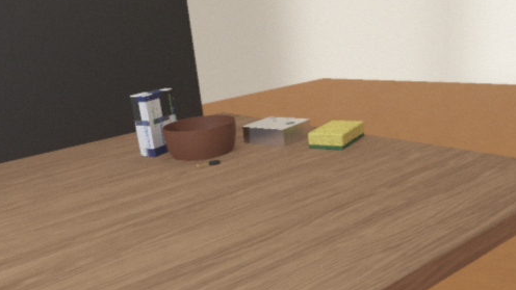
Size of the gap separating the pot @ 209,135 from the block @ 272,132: 1.7 cm
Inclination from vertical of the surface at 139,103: 1°
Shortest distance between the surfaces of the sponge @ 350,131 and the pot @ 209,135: 12.6 cm
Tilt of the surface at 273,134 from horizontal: 89°
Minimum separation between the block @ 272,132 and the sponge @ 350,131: 3.5 cm
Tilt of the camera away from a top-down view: 76°
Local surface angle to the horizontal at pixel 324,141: 89°
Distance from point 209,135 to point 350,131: 22.5 cm
